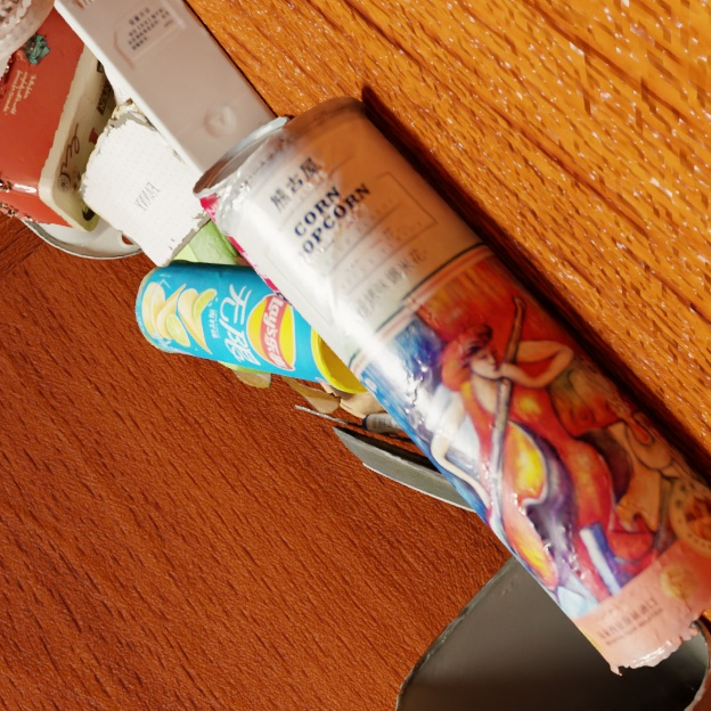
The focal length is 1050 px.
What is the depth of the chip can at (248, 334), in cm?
69.0
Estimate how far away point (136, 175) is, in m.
0.652
